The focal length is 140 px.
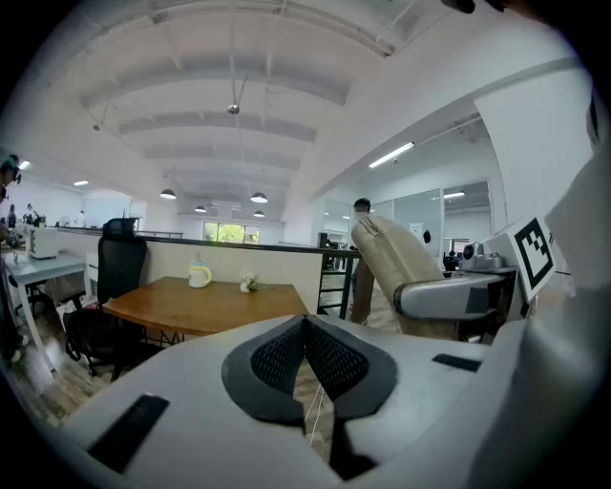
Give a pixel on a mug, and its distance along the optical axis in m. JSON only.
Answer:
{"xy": [199, 274], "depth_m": 0.773}

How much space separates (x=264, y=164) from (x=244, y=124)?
1.595 metres

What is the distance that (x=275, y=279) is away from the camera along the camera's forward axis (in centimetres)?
110.0

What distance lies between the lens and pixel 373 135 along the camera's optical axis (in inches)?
52.77

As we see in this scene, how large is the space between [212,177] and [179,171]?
1.243 metres

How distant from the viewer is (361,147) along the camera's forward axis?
158.1 centimetres

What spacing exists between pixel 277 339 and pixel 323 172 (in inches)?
120.51

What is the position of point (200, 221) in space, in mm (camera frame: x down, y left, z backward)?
(-998, 4616, -5395)

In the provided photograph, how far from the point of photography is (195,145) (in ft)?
9.776

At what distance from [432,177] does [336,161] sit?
202.2cm

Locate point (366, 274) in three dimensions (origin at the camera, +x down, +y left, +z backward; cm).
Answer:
(33.9, -66.1, -151.4)

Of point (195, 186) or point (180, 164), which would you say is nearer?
point (180, 164)

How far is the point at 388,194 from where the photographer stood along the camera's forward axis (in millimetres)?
3306

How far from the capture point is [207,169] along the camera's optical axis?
4.127 metres

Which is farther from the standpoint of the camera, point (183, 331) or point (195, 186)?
point (195, 186)

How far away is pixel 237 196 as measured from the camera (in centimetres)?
587.9

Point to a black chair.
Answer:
(119, 268)

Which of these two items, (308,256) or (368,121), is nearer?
(308,256)

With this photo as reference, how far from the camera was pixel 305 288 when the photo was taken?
1.190m
